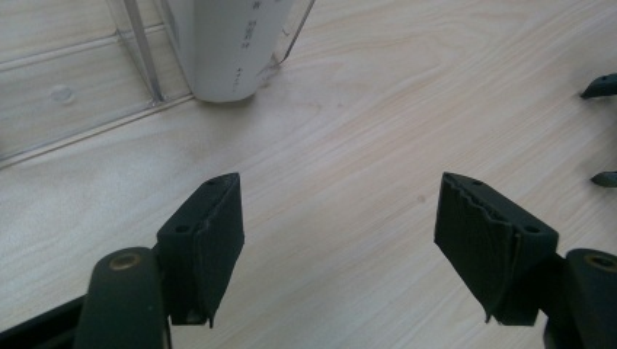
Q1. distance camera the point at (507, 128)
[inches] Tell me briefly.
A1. The point at (507, 128) has a depth from the camera of 10.2 in.

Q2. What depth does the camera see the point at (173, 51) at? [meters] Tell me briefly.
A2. The depth of the point at (173, 51) is 0.180 m.

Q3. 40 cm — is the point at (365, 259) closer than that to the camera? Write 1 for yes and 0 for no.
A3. 1

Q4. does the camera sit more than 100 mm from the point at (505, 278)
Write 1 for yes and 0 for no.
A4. 0

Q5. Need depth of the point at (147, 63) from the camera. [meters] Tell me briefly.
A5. The camera is separated from the point at (147, 63) by 0.138 m.

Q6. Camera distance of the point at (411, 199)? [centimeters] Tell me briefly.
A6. From where the picture was taken, the point at (411, 199) is about 21.5 cm away.

